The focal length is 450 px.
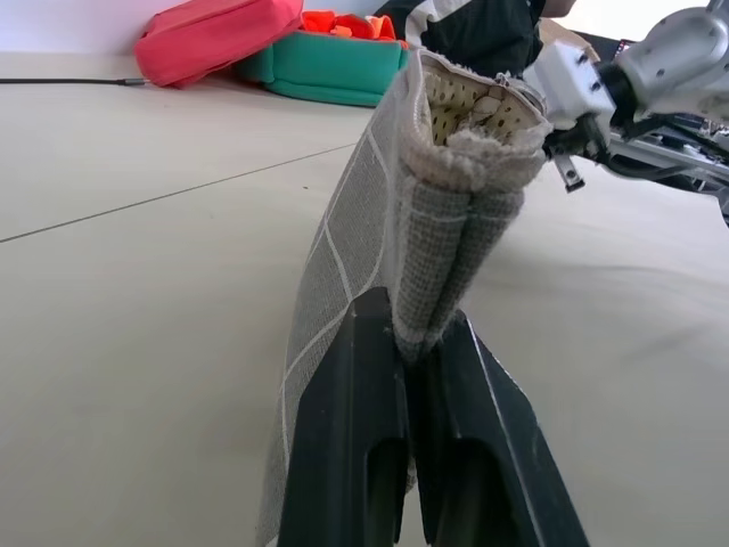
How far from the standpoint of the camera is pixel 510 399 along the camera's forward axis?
62 millimetres

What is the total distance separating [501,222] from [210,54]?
544 mm

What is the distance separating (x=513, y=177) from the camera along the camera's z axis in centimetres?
5.8

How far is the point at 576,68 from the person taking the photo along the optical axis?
0.844ft

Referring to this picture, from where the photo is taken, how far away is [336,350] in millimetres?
67

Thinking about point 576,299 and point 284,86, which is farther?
point 284,86

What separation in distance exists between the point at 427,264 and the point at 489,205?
0.01 m

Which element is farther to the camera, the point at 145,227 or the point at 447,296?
the point at 145,227

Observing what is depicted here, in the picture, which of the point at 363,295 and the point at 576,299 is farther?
the point at 576,299

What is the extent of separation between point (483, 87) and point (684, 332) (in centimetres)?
26.8

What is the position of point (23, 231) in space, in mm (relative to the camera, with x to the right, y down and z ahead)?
(-172, -22, 226)

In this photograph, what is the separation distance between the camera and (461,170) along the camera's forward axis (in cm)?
5.6

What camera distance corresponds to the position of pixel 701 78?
25.0cm

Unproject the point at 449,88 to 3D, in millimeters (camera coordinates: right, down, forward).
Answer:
(17, -37, 89)

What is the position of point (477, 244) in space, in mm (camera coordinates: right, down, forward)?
(15, -4, 60)

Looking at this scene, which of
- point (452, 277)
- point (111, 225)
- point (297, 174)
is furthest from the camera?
point (297, 174)

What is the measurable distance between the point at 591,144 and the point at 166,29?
46.5cm

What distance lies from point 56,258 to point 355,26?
0.58 m

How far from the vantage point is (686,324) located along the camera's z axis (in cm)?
28.7

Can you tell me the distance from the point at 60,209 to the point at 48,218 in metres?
0.01

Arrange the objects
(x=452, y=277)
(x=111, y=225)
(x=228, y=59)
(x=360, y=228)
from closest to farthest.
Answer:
(x=452, y=277), (x=360, y=228), (x=111, y=225), (x=228, y=59)

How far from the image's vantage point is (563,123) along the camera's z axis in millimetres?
265

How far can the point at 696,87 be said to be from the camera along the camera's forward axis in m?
0.25
